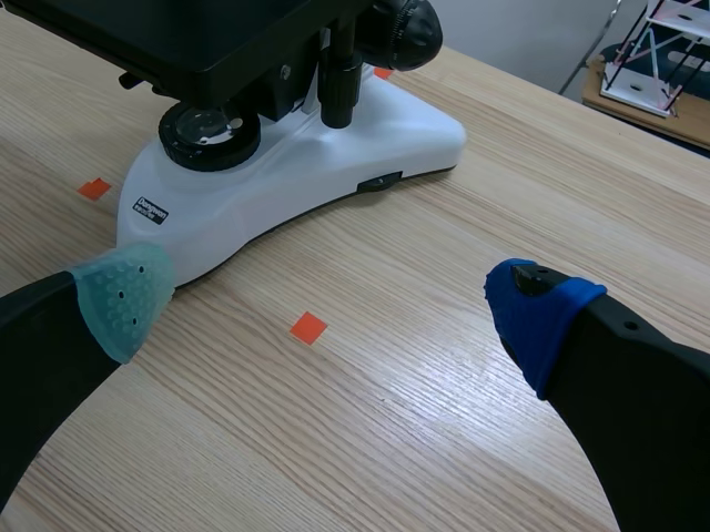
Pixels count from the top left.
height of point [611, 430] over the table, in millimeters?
It's 207 millimetres up.
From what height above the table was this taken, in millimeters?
The camera is at 285 millimetres.
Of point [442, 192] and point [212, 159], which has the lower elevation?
It's point [442, 192].
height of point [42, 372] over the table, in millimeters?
It's 199 millimetres up.
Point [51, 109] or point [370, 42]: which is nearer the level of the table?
Point [51, 109] is lower.
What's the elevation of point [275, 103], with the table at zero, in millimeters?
It's 93 millimetres up.
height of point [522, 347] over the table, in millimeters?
Its height is 191 millimetres.
